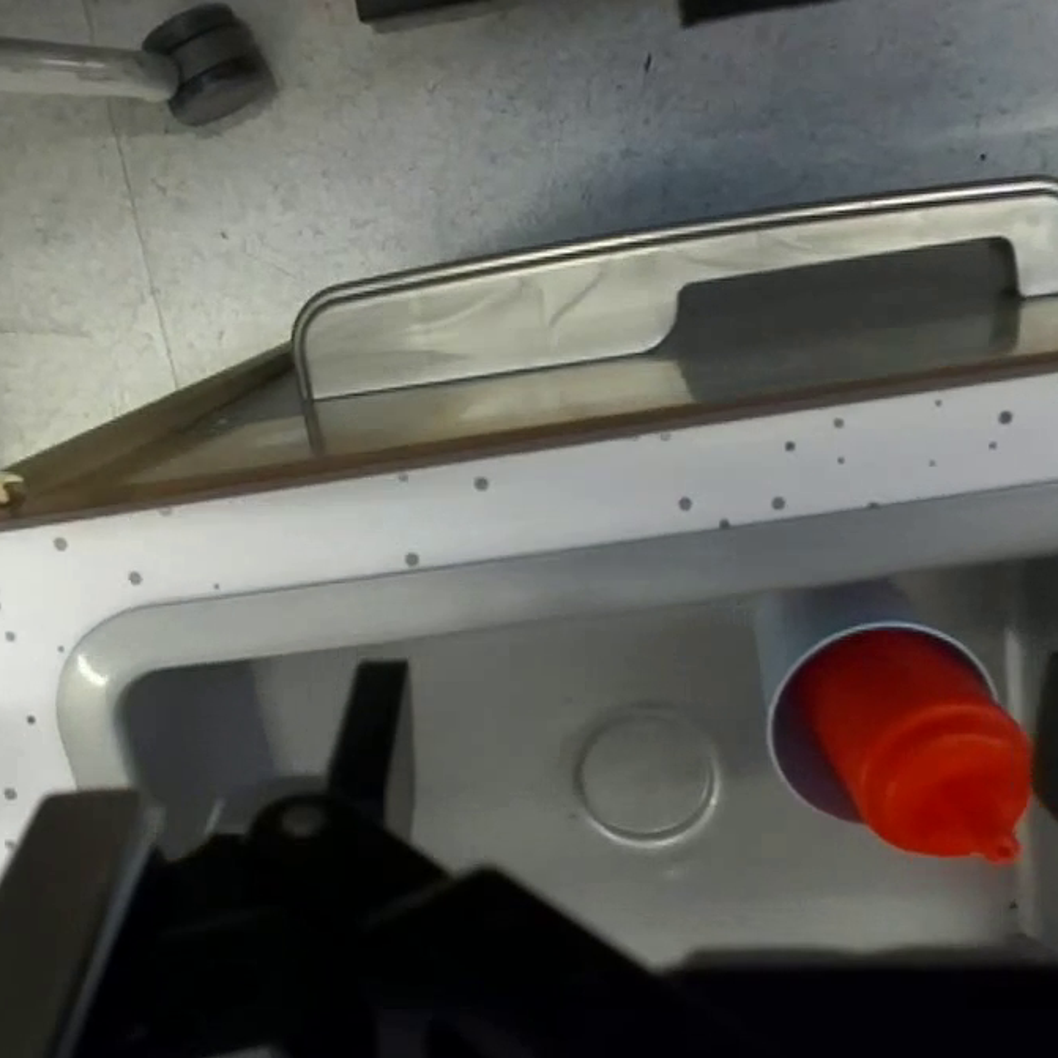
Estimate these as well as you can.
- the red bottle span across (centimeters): 3.4
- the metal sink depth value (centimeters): 23.9
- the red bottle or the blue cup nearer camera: red bottle
